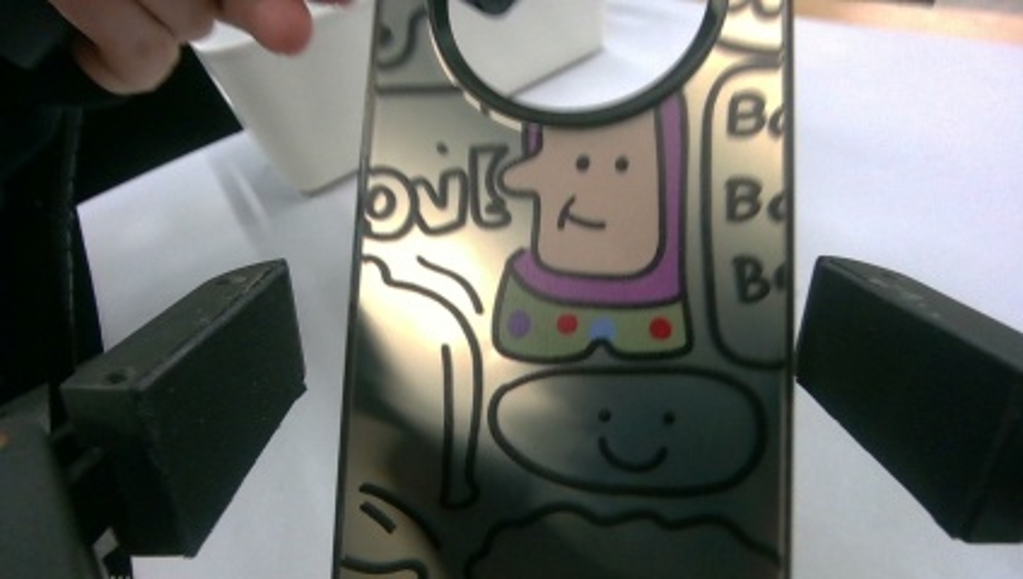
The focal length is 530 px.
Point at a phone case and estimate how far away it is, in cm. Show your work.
Pixel: (565, 428)
Opposite edges: (353, 289), (790, 289)
Size in the image = 790 - 353 = 437 px
Physical size ≈ 7.3 cm
Depth = focal length · physical size / size in the image = 530 · 7.3 / 437 = 8.9 cm
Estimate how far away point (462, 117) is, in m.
0.095
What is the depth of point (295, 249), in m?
0.294
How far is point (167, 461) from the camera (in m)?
0.059
